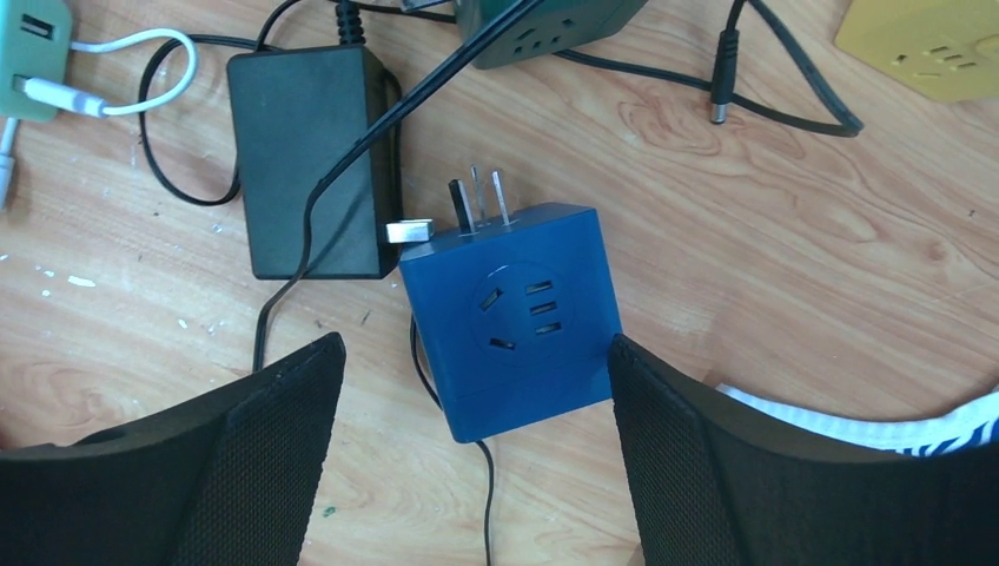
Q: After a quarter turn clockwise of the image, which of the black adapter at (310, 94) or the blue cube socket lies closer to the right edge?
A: The black adapter.
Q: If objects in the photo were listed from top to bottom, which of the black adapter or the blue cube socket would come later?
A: The blue cube socket.
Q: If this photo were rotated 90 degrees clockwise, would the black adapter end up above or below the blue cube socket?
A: Above.
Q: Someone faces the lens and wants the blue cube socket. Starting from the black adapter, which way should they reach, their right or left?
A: Left.
